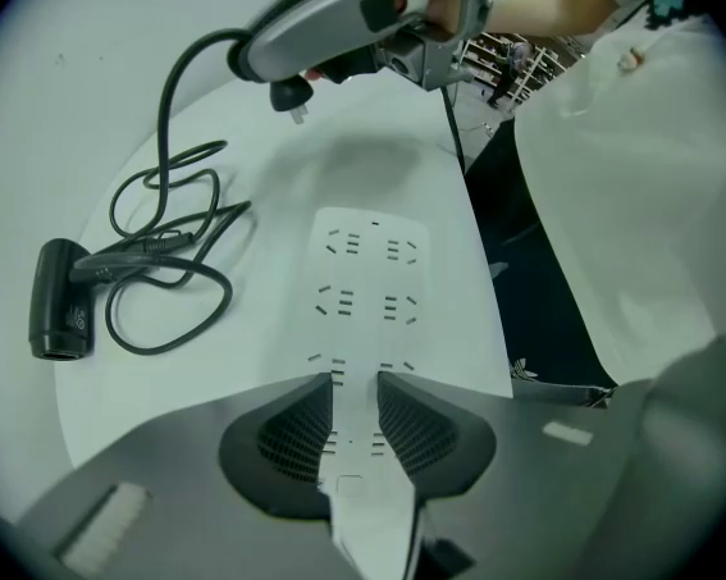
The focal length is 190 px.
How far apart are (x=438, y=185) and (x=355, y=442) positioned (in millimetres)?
250

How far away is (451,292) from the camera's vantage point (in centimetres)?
16.2

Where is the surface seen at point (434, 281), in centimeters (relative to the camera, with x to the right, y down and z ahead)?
(6.2, -0.7, 16.2)

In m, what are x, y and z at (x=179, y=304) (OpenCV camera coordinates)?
(-0.154, 0.014, 0.125)

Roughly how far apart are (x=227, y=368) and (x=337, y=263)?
114 millimetres

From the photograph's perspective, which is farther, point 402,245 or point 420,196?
point 420,196

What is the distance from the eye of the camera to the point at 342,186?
0.174 metres

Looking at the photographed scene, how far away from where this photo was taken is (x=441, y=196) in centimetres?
19.0

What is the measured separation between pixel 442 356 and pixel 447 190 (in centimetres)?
17.7

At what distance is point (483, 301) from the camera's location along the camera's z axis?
0.166m

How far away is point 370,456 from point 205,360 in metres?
0.137

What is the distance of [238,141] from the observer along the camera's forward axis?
176 mm

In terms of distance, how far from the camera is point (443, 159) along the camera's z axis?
8.26 inches

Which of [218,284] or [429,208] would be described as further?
[429,208]

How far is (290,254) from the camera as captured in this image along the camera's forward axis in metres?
0.150

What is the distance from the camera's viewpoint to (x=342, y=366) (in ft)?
0.382

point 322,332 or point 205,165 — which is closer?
point 322,332
